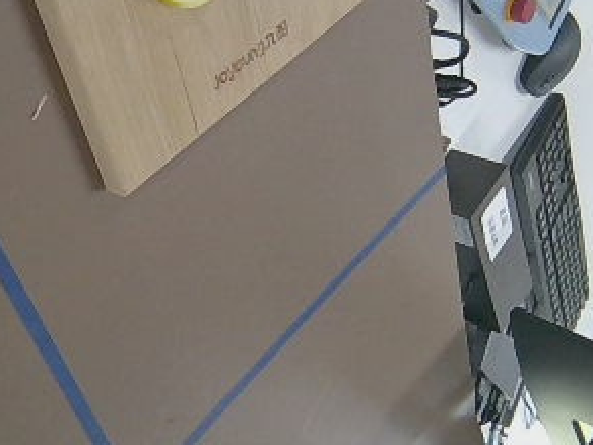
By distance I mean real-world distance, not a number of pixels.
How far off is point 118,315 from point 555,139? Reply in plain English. Measured point to point, point 555,139 and point 118,315 are 81 cm apart.
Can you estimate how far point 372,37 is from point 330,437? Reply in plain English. The straight-line distance between point 330,437 and point 372,37 is 35 cm.
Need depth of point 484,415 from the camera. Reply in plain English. The camera is separated from point 484,415 by 124 cm.
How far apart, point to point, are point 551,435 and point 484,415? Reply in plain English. The 3D distance between point 551,435 and point 484,415 comes to 9 cm.
